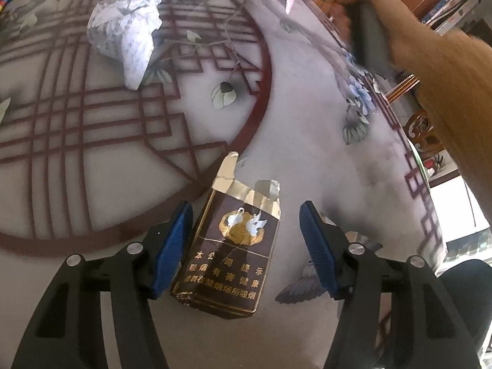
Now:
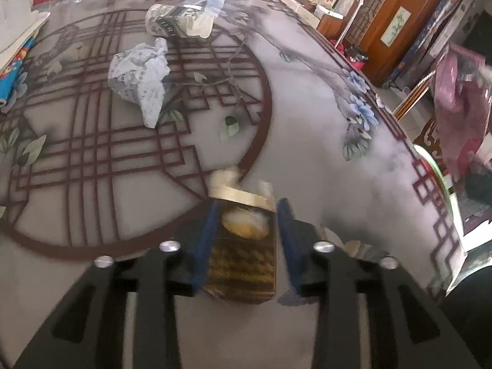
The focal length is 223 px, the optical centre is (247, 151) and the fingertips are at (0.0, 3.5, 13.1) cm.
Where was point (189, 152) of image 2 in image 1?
[178, 121]
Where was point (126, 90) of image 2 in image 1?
[107, 42]
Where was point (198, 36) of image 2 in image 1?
out of view
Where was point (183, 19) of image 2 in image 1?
out of view
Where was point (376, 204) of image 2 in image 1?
[373, 194]
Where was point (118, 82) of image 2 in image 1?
[98, 32]
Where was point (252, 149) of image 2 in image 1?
[250, 121]
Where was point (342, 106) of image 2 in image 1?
[341, 86]
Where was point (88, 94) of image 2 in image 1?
[62, 49]
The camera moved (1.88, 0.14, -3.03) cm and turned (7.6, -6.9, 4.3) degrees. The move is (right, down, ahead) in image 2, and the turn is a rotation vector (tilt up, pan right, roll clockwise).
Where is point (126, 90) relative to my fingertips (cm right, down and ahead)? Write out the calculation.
Match in image 1: (107, 42)
Lens distortion: too large to triangulate
Depth by eye ≈ 17.4 cm
Right of the camera ≈ -10.9 cm
Down from the camera ≈ -5.5 cm
Offset = (right, down, depth) - fingertips = (-10.9, -5.5, 17.4) - (0.0, 3.5, 13.1) = (-10.9, -9.0, 4.3) cm
Between the fingers? no
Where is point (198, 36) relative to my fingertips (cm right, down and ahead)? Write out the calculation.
Match in image 1: out of view, so can't triangulate
Depth by eye ≈ 28.5 cm
Right of the camera ≈ -7.0 cm
Down from the camera ≈ -16.5 cm
Offset = (right, down, depth) - fingertips = (-7.0, -16.5, 28.5) - (0.0, 3.5, 13.1) = (-7.0, -20.0, 15.4) cm
Between the fingers? no
